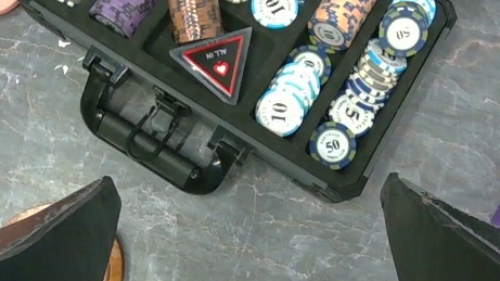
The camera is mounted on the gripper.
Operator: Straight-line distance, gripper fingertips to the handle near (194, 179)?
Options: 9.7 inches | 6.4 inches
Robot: 9.7 inches
